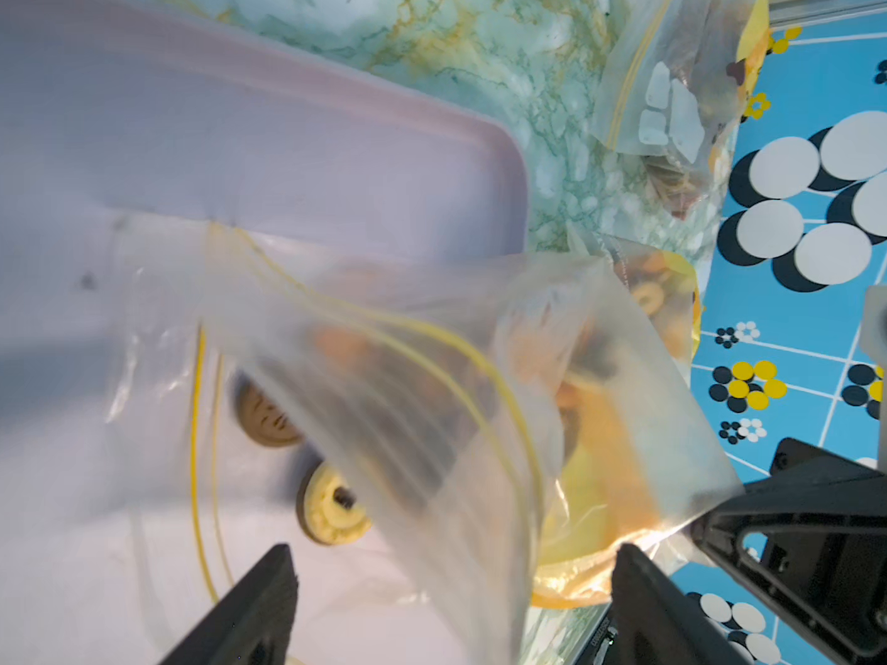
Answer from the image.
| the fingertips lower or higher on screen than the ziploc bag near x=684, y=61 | lower |
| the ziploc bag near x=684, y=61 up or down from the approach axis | up |
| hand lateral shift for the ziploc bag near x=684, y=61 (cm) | right by 17 |
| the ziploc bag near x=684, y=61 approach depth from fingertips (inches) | 11 |
